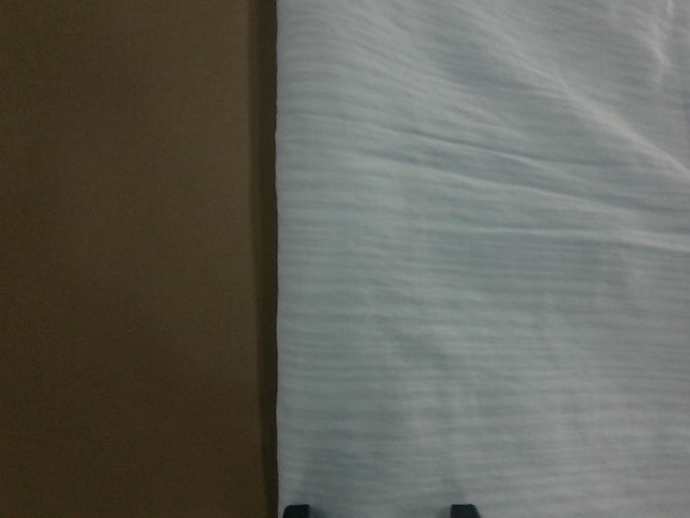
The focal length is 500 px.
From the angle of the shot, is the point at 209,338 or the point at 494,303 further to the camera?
the point at 494,303

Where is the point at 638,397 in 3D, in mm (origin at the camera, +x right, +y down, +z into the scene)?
(107, 49, 182)

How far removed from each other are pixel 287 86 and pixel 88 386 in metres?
0.112

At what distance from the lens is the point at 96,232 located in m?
0.149

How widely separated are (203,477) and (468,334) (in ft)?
0.315

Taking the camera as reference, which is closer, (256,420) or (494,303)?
(256,420)

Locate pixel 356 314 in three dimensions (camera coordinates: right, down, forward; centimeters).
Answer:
(0.4, 1.7, 16.5)

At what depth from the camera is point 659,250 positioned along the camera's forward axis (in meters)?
0.193

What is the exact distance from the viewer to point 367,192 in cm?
17.2

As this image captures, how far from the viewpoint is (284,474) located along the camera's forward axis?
15.2 centimetres

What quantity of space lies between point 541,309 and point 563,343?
0.048ft

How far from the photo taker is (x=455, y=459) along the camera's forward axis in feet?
0.542

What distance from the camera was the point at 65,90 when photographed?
6.00 inches

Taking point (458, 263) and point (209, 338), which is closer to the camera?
point (209, 338)

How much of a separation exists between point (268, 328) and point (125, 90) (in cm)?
8.7

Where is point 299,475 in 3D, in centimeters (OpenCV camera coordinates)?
(-1.4, 6.5, 15.3)

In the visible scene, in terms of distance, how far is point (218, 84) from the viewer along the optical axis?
163mm

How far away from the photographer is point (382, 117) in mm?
177

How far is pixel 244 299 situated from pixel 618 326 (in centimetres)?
13.6

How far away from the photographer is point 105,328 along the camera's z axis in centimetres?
14.6

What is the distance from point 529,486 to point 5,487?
0.159m
